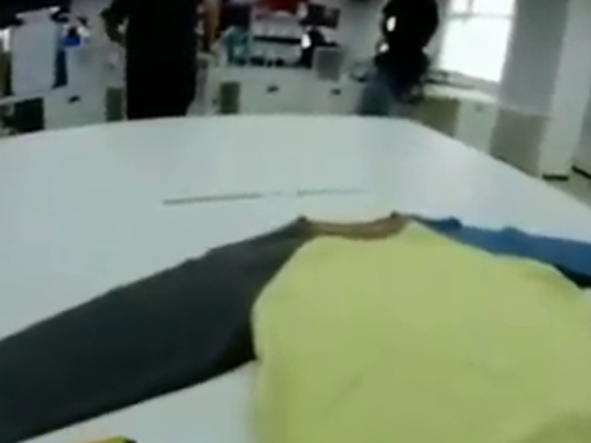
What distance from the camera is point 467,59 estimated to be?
5.057 meters

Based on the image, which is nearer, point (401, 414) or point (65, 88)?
point (401, 414)

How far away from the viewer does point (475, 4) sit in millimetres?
4882

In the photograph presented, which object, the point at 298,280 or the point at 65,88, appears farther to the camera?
the point at 65,88

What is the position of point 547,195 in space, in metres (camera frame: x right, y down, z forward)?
(0.479, -0.063, 0.691)

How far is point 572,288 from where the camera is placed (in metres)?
0.350

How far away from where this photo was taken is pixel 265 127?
969mm

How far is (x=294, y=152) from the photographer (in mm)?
764

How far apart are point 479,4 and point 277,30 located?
2858 mm

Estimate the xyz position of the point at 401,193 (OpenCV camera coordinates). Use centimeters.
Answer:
(15.7, -4.4, 60.6)

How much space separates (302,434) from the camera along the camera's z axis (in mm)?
208

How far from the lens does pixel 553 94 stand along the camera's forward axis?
3743mm

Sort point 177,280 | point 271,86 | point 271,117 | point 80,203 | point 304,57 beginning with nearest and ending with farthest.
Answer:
1. point 177,280
2. point 80,203
3. point 271,117
4. point 271,86
5. point 304,57

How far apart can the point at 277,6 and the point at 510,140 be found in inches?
149.12

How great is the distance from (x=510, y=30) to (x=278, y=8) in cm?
321.2

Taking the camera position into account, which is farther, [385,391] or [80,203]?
[80,203]

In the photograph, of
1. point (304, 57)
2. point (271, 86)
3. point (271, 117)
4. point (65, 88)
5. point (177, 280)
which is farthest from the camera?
point (304, 57)

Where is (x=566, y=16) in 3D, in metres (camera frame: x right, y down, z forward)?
(2.778, -2.383, 3.399)

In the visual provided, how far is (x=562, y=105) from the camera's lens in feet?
12.517

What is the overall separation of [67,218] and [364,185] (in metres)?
0.429

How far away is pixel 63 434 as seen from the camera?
19.7cm

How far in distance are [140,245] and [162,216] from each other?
0.074 meters

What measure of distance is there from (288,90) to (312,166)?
1917 mm
